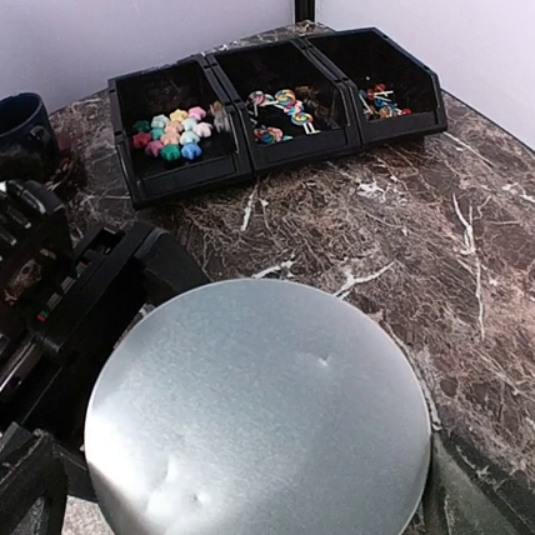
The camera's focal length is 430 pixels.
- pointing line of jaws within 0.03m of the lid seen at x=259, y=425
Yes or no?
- yes
